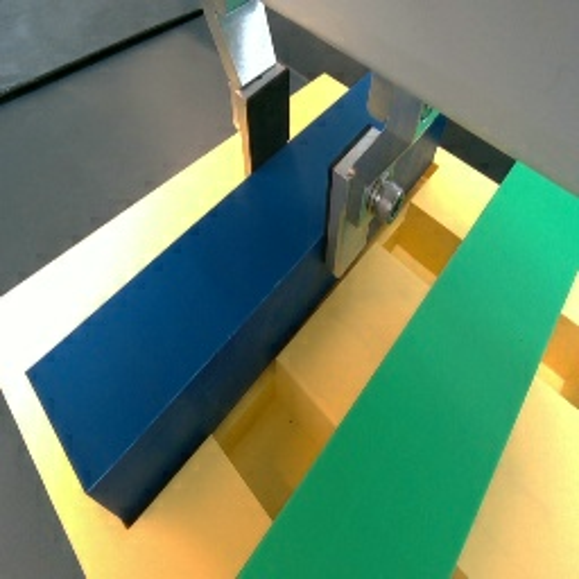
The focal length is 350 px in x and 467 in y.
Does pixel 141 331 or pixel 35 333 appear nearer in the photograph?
pixel 141 331

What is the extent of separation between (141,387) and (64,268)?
87 millimetres

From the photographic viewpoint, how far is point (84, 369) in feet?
0.328

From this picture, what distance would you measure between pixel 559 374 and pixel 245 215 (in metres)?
0.161

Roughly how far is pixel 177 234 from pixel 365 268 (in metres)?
0.090

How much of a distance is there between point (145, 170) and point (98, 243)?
122 millimetres

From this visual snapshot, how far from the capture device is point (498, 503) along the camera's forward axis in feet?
0.385

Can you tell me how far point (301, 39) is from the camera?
37.6 centimetres

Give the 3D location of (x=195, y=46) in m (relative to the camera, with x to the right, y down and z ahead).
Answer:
(-0.092, -0.192, 0.370)

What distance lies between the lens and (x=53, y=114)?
0.302m

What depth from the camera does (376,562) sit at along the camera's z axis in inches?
3.30

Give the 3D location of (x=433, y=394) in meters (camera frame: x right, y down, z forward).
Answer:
(0.045, 0.024, 0.105)

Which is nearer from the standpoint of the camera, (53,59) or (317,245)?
(317,245)

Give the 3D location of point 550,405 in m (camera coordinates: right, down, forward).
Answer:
(0.103, 0.034, 0.134)

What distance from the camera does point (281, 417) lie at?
15.4cm

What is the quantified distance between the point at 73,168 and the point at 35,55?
11.9 cm

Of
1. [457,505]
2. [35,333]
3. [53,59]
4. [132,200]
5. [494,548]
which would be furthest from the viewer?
[53,59]

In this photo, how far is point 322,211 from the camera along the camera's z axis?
0.132 m

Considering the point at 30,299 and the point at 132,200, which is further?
the point at 132,200

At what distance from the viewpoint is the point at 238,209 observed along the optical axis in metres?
0.133

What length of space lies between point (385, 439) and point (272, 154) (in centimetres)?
9.6

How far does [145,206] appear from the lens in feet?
0.580

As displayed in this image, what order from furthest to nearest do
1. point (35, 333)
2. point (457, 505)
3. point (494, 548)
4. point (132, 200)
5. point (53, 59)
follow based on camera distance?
point (53, 59) > point (132, 200) > point (35, 333) > point (494, 548) > point (457, 505)
